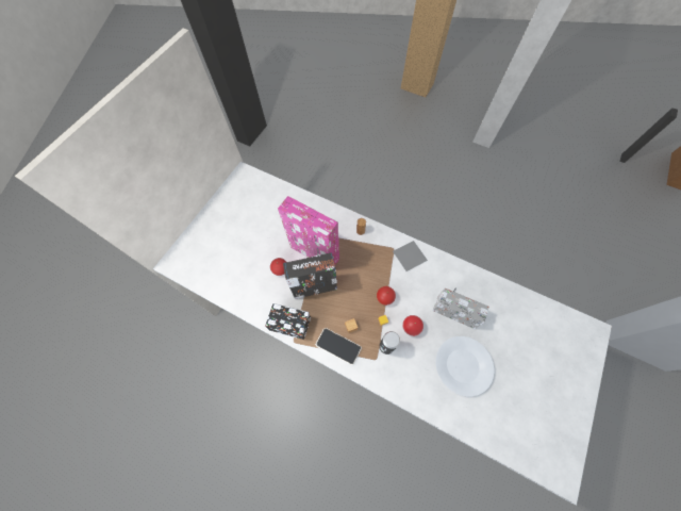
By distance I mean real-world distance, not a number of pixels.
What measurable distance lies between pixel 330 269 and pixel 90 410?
5.271 ft

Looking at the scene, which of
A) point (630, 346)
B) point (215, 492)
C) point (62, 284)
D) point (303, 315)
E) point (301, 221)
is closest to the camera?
point (301, 221)

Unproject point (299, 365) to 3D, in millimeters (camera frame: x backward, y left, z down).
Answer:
(-1792, 220, 592)

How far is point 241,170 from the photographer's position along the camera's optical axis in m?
1.463

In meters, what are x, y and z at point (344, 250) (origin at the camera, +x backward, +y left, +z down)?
(-1.294, -0.014, -0.019)

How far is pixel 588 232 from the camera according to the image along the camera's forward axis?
2104mm

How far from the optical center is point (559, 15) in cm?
158.8

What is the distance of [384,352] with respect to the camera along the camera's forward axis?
1.110 metres

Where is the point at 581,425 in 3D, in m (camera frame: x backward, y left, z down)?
(-1.039, -0.751, 0.529)

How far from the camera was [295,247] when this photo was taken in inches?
49.89

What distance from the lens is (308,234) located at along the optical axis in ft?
3.557

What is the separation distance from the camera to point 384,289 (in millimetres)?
1165

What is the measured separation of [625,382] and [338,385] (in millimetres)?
1493

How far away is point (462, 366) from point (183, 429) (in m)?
1.411

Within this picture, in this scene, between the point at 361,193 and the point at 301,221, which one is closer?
the point at 301,221

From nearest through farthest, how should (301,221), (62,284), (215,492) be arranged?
(301,221) < (215,492) < (62,284)

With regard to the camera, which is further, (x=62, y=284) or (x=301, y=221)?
(x=62, y=284)

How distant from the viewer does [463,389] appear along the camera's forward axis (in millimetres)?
1074

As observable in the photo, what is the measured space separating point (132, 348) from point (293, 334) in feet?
4.108

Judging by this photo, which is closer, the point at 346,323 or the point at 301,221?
the point at 301,221

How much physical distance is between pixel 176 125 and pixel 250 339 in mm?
1176

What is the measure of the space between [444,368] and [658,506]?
4.623ft

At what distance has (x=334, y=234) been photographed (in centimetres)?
105.6
